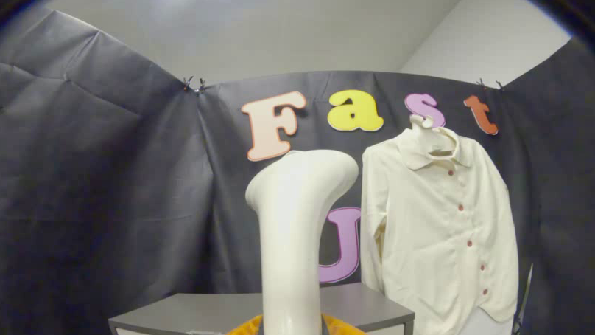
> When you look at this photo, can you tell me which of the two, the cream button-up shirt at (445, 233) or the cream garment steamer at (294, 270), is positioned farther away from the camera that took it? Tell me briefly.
The cream button-up shirt, I'd say.
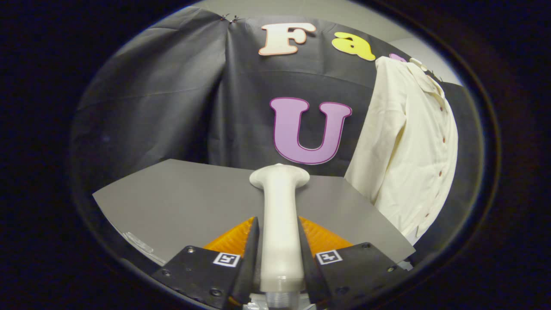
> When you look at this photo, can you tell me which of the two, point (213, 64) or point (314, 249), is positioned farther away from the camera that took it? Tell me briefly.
Point (213, 64), I'd say.
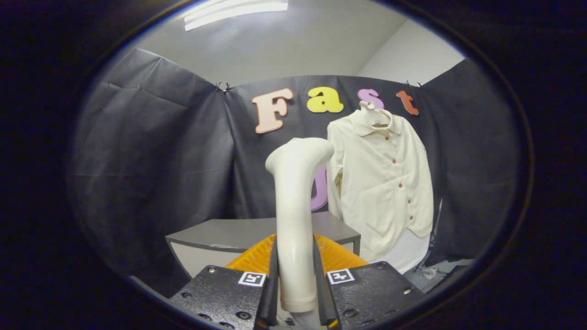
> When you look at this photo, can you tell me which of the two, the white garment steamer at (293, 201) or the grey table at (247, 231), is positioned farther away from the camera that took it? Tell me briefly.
The grey table, I'd say.
